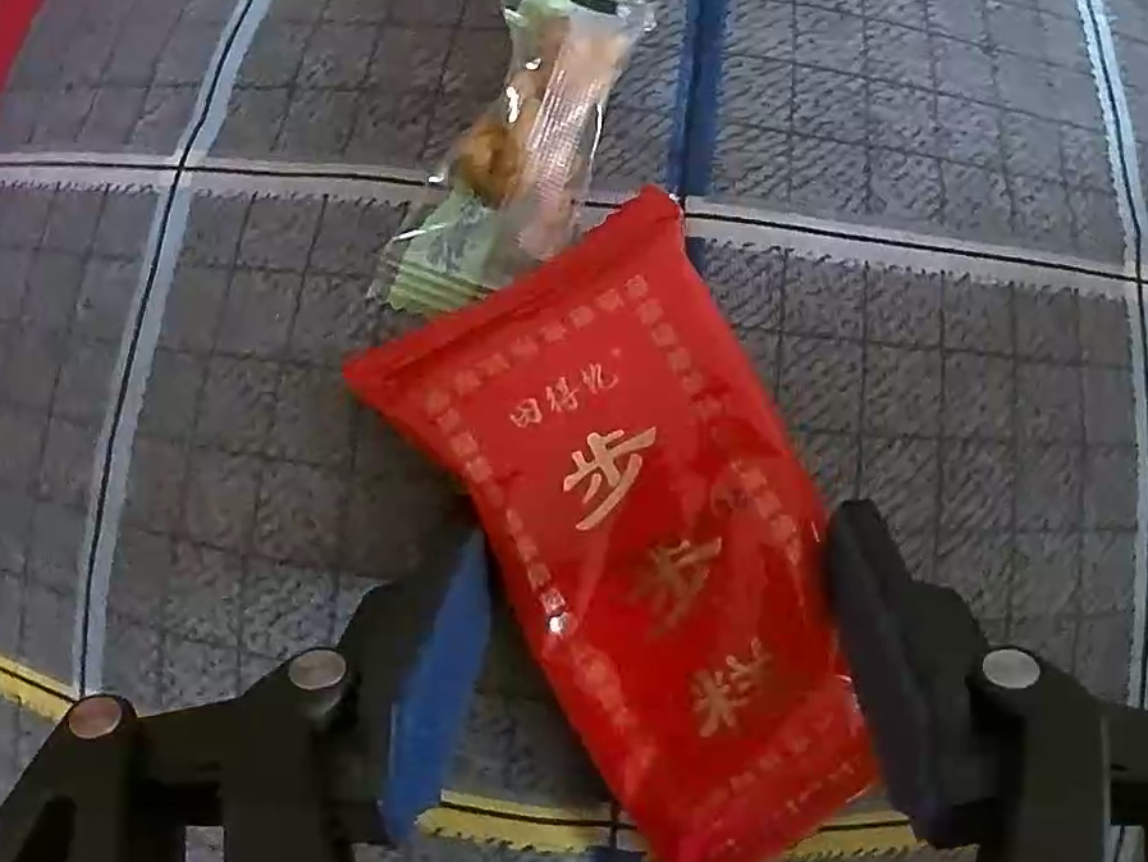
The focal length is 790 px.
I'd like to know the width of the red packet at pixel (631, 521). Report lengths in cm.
Around 5.0 cm.
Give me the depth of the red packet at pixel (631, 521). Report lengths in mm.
Around 115 mm.
